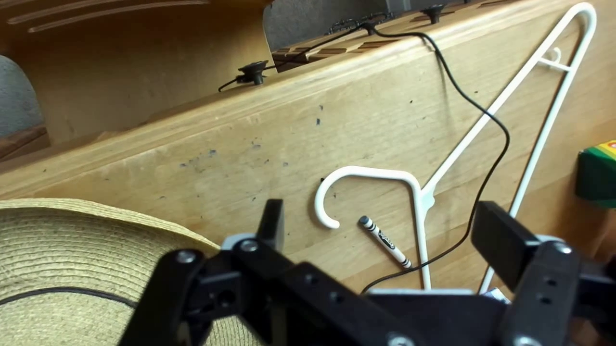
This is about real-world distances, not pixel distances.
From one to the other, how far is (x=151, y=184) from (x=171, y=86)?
359 millimetres

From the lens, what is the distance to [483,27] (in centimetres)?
31.1

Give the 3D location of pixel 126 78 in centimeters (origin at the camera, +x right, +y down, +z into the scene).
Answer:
(-28.2, -14.8, 54.3)

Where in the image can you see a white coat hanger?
(457, 153)

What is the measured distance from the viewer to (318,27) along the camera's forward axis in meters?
0.998

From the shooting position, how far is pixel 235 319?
0.977 feet

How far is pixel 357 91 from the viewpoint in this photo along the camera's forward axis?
287 mm

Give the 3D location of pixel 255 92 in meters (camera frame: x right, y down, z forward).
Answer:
(-0.042, -0.063, 0.271)

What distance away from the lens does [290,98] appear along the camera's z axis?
27.5 cm

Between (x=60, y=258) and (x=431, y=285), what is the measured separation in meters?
0.338

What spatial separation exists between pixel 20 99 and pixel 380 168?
3.006 feet

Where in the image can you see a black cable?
[507, 138]

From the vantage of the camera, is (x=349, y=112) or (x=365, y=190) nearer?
(x=349, y=112)

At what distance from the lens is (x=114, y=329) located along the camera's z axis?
21.5cm

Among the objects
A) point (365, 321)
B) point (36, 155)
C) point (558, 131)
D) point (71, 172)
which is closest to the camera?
point (365, 321)

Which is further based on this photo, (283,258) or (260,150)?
(260,150)

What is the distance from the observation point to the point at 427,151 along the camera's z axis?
32.8 centimetres

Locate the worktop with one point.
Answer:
(288, 129)

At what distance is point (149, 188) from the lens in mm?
259

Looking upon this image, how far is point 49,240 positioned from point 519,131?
1.353ft
